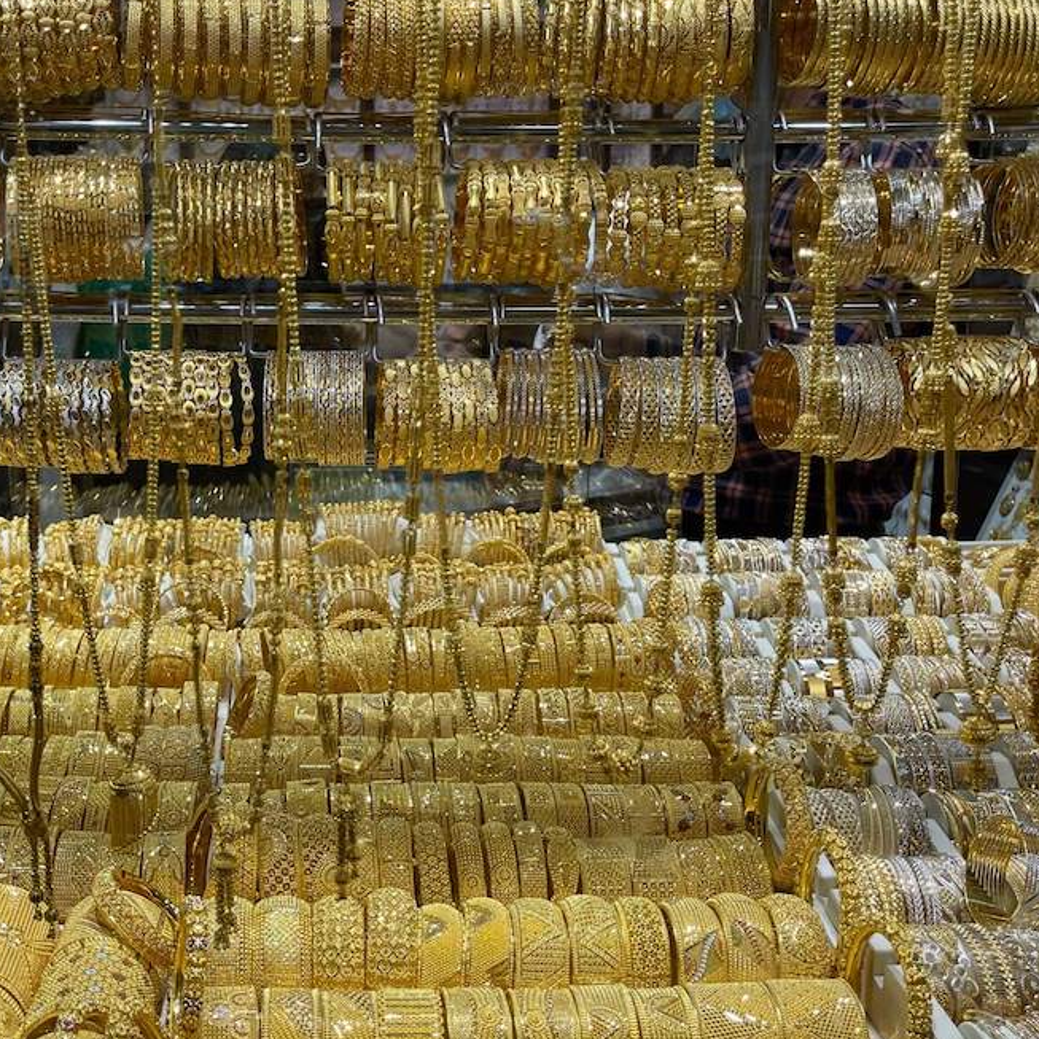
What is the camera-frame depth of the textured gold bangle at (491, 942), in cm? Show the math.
Edges: (488, 898), (492, 985)
Physical size across the view ≈ 3.6 cm
Size in pixels = √((492 - 488)² + (985 - 898)²) = 87 px
Focal length ≈ 1340 px
Depth = focal length · physical size / size in pixels = 1340 · 3.6 / 87 = 55.4 cm
